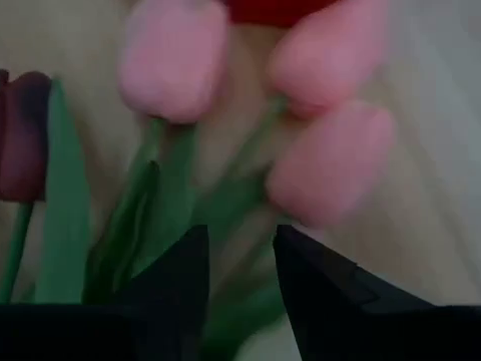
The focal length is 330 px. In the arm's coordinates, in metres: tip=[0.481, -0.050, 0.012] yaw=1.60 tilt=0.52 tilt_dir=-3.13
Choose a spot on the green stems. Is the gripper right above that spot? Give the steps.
Green stems: pixel (231, 205)
Going straight down, the gripper lands at: (241, 236)
Offset right in the picture ≈ -0.004 m
Offset up in the picture ≈ 0.012 m
Picture right, in the arm's axes = (cos(yaw), sin(yaw)) = (cos(1.60), sin(1.60)) = (-0.029, 1.000)
Picture up, in the arm's axes = (-sin(yaw), cos(yaw)) = (-1.000, -0.029)
Move = offset right · picture right + offset up · picture up = -0.004 · (-0.029, 1.000) + 0.012 · (-1.000, -0.029) = (-0.012, -0.004) m
Target = tip + move = (0.481, -0.050) + (-0.012, -0.004) = (0.469, -0.054) m
Distance to move = √((-0.012)² + (-0.004)²) = 0.013 m
Lined up (within 0.02 m)? 0.013 < 0.02, so yes
